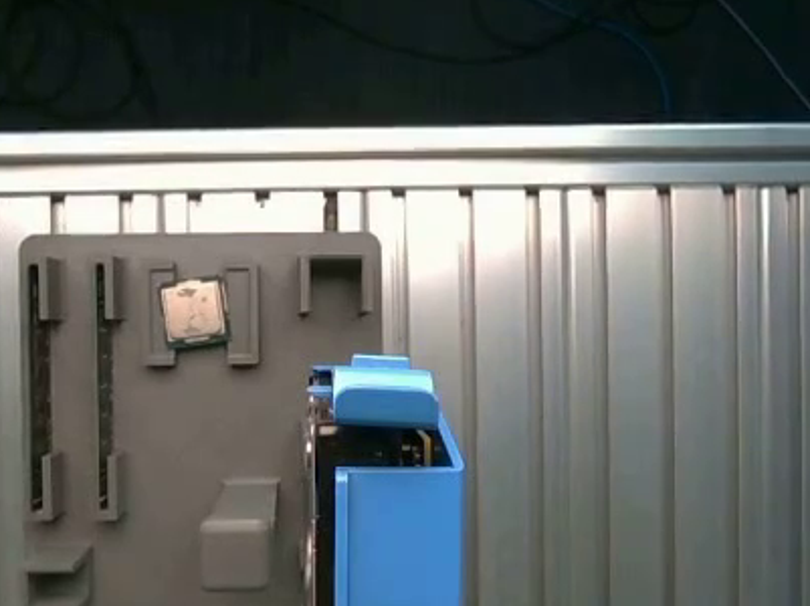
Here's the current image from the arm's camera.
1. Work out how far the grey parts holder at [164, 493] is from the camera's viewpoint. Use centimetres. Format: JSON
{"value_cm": 46.1}
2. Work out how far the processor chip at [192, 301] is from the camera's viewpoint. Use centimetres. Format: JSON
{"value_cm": 44.8}
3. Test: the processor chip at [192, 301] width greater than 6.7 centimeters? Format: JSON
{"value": false}
